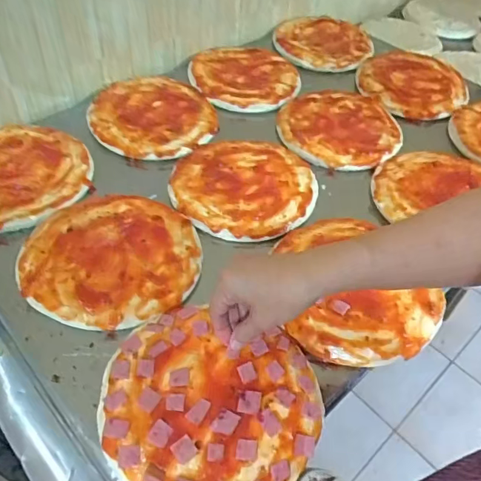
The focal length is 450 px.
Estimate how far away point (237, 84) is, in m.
0.837
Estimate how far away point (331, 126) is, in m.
0.736
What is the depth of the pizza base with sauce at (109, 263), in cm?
52.7
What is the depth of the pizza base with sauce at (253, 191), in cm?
63.1
